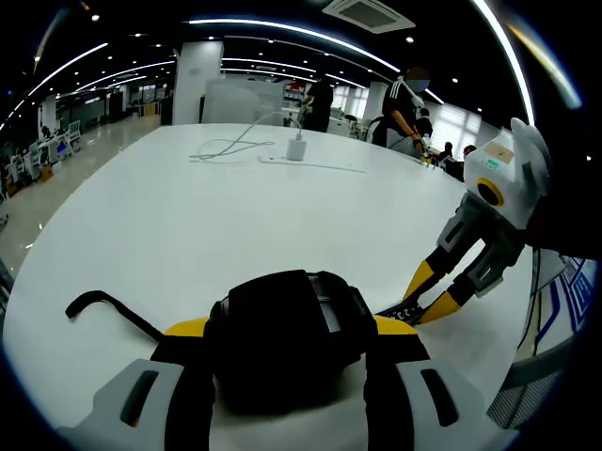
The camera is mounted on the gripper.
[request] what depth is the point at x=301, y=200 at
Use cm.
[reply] 32.7 centimeters
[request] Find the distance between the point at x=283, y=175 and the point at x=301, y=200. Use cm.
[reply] 10.9 centimeters
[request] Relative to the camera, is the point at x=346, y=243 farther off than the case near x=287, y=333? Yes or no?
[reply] yes
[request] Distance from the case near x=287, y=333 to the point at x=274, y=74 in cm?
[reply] 684.2 centimeters
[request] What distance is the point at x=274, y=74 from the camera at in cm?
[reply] 482.7 centimeters
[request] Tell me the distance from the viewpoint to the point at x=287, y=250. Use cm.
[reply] 22.6 centimeters
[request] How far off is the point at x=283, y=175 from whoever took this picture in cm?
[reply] 40.6 centimeters
